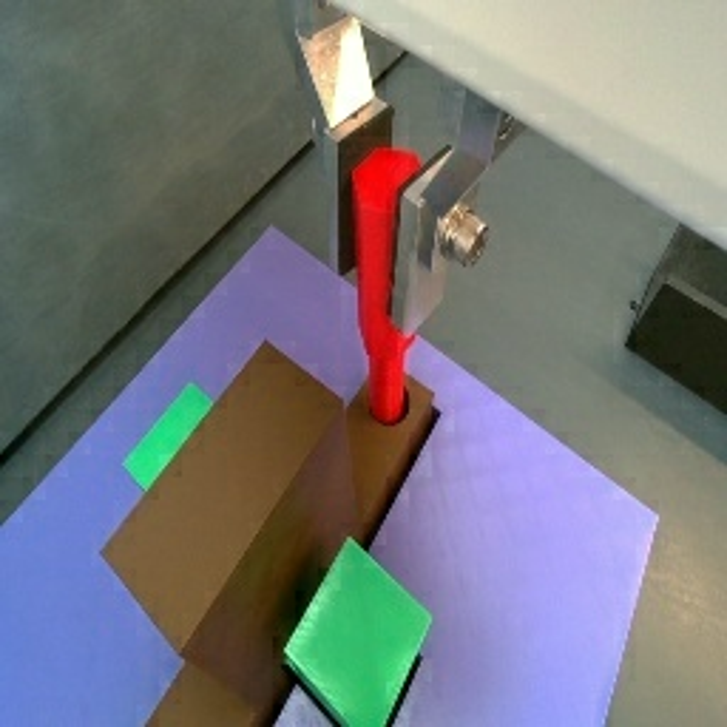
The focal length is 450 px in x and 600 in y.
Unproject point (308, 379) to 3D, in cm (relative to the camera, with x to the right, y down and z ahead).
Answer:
(-1.4, 0.3, 13.2)

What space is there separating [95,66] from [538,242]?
0.320 m

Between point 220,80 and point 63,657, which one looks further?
point 220,80

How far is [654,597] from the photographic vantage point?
22.9 centimetres

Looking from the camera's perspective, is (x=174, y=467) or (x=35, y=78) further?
(x=35, y=78)

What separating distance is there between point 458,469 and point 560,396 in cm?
11.7

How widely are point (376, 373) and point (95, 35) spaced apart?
256 mm

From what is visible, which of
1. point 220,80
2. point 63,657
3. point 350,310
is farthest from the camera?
point 220,80

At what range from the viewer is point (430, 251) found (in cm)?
11.6

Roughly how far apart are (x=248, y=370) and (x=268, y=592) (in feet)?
0.156

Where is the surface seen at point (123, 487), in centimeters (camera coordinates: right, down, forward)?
(-10.3, 4.0, 19.7)

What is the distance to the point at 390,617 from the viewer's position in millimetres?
125

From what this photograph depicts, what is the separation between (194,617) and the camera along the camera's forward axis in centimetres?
10.0

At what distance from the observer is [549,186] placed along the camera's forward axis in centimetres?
36.9

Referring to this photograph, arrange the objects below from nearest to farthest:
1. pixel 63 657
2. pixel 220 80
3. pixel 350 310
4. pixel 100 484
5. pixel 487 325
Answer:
pixel 63 657, pixel 100 484, pixel 350 310, pixel 487 325, pixel 220 80

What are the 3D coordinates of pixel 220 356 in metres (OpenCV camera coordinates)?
(-0.069, -0.004, 0.228)

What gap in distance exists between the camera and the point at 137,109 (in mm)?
296

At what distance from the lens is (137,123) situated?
11.67 inches

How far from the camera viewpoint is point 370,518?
0.188m

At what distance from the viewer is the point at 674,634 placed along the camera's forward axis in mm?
222

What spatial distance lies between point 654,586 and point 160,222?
0.343 meters

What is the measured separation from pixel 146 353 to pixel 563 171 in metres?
0.349

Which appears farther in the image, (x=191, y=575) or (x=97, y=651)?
(x=97, y=651)
